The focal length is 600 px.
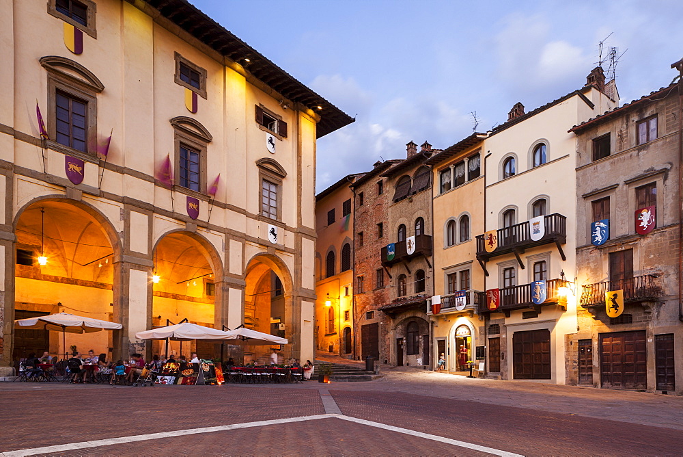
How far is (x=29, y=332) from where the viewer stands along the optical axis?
77.0ft

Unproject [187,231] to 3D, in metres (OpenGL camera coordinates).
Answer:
(-6.15, -0.12, -24.06)

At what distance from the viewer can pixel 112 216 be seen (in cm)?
2100

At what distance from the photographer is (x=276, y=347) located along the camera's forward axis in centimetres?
2892

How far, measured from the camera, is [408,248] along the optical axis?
36.4 m

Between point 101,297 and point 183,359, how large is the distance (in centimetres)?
682

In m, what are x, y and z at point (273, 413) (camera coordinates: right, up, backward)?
(-1.26, -3.41, -11.13)

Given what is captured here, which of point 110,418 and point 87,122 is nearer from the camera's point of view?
point 110,418

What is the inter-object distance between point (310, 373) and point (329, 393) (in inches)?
373

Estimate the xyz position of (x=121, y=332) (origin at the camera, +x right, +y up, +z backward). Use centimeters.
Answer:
(-757, -357, -2077)

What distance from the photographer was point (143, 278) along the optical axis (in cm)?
2181

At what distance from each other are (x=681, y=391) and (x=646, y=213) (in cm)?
687

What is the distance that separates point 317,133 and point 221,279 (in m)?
12.9

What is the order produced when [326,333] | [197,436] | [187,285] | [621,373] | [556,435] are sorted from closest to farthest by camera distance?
[197,436], [556,435], [621,373], [187,285], [326,333]

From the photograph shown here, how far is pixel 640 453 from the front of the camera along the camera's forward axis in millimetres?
8523

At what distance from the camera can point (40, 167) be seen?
62.2ft

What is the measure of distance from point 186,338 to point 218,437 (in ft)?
44.0

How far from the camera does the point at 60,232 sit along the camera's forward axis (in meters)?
24.7

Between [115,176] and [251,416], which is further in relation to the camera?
[115,176]

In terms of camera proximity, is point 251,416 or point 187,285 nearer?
point 251,416

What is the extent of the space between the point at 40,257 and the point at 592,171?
23.0 m

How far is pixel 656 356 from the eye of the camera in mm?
23172

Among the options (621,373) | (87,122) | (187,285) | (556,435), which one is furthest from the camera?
(187,285)
